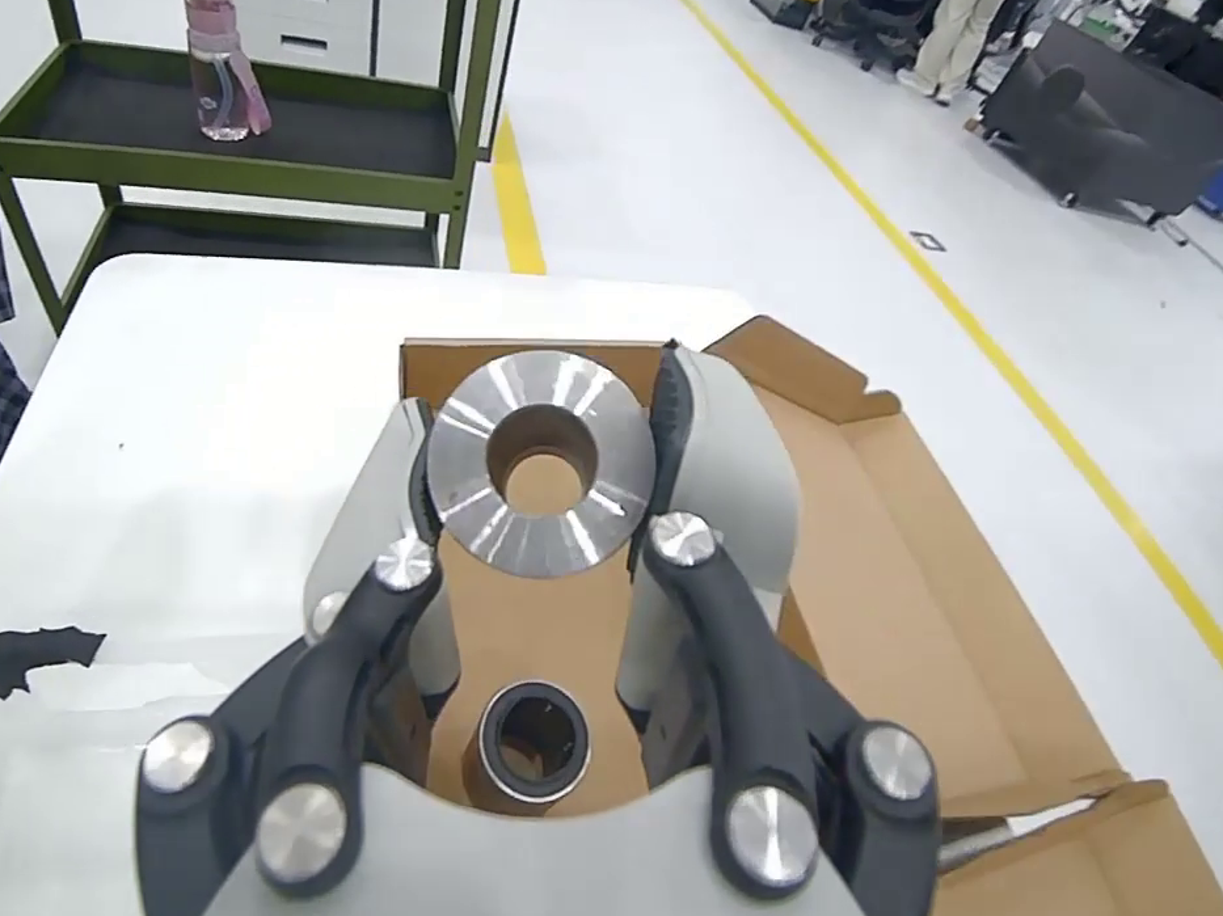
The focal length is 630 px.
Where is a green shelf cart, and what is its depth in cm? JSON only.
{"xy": [105, 113], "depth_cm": 90.5}
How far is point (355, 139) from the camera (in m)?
1.01
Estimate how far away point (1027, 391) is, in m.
1.65
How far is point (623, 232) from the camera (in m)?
1.74
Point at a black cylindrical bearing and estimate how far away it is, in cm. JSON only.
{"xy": [530, 752], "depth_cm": 30.5}
